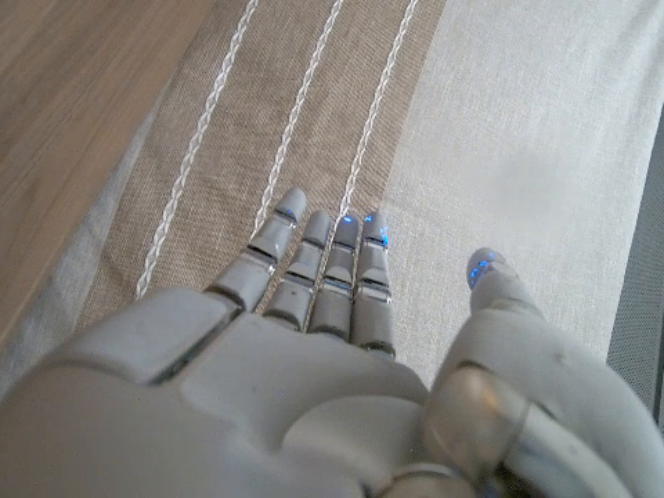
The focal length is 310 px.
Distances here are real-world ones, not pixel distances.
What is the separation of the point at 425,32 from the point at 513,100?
0.602ft

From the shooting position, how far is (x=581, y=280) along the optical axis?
495 millimetres

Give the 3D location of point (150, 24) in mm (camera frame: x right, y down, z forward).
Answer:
(-186, -215, 346)

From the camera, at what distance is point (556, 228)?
0.50 metres

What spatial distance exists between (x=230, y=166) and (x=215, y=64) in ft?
0.43

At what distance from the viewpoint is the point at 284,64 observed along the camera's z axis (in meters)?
0.45

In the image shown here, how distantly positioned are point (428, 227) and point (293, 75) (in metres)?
0.28

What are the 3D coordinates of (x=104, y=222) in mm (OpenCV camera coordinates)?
(-260, -28, 382)

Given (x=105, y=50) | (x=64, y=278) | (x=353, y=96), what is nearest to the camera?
(x=105, y=50)

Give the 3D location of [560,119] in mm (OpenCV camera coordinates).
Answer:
(412, -214, 530)

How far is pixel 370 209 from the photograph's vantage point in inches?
17.46

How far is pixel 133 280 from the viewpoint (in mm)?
378

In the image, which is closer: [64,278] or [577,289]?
[64,278]

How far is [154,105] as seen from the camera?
412 mm

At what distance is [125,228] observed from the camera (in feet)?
1.26

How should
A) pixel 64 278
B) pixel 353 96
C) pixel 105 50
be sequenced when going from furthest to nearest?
pixel 353 96
pixel 64 278
pixel 105 50

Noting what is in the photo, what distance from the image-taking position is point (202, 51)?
43.4 cm

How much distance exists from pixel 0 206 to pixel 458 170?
1.691ft

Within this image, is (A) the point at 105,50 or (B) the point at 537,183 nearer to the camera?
(A) the point at 105,50

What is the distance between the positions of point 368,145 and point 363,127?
26 mm

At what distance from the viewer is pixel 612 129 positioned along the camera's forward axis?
0.55 metres

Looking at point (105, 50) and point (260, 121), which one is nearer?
point (105, 50)

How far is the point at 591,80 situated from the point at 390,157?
1.446 feet
